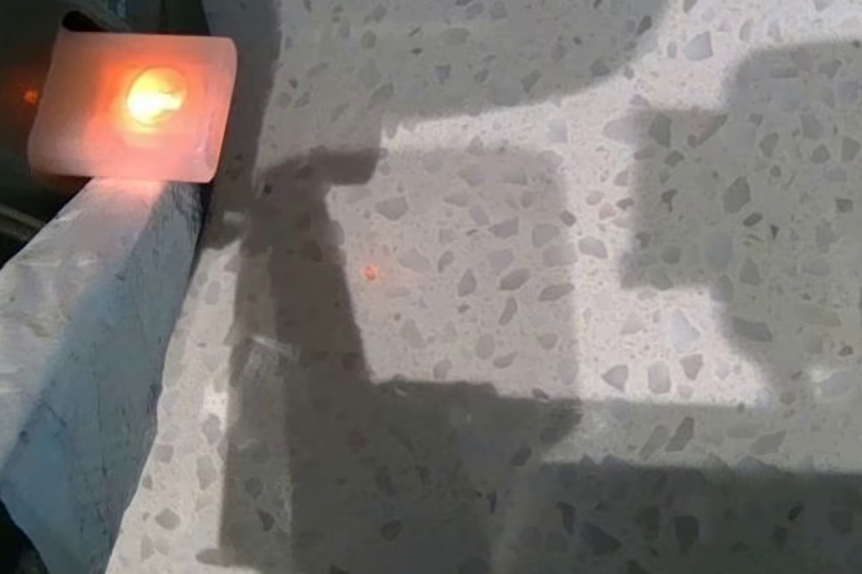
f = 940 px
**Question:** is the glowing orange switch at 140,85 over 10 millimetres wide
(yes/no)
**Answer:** Yes.

